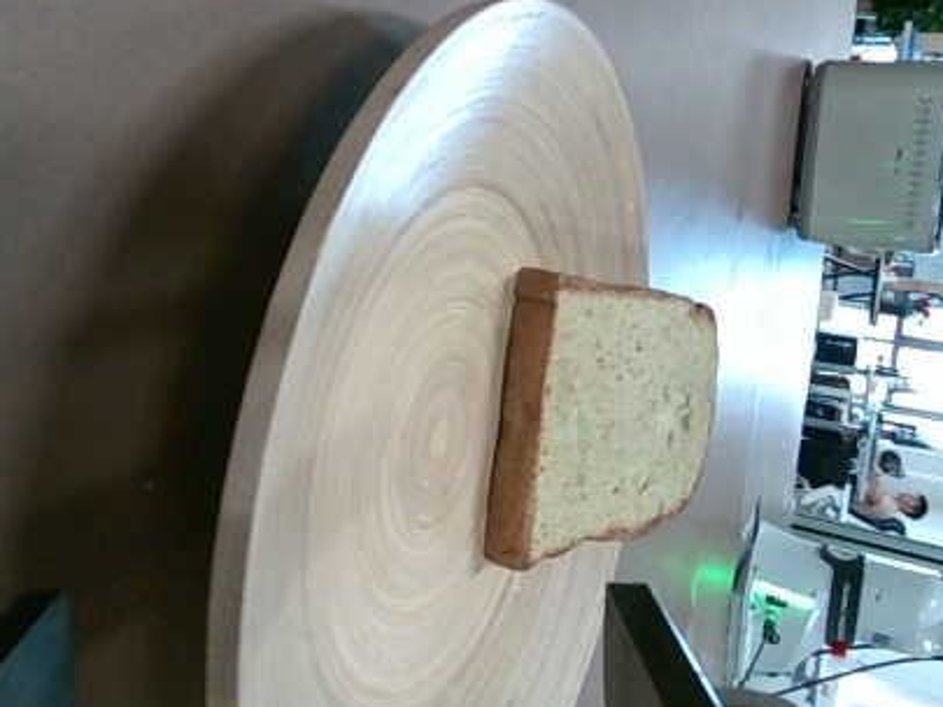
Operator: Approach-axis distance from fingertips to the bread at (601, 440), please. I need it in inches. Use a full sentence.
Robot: Counting only the direction the gripper points, the bread at (601, 440) is ahead of the jaw tips by 8.4 inches.
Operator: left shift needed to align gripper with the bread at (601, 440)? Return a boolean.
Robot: False
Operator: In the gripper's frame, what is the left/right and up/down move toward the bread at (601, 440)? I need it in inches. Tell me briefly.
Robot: Move 3.8 inches right and 1.2 inches down.
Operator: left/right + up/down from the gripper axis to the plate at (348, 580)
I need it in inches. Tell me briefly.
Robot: It's 0.2 inches left and 1.6 inches down.
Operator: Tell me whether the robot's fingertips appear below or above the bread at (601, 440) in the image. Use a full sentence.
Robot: The robot's fingertips appear below the bread at (601, 440) in the image.
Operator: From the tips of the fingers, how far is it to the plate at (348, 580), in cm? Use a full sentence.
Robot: The gap between the jaw tips and the plate at (348, 580) is about 10.6 centimeters.
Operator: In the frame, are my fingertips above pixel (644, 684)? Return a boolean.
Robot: True.
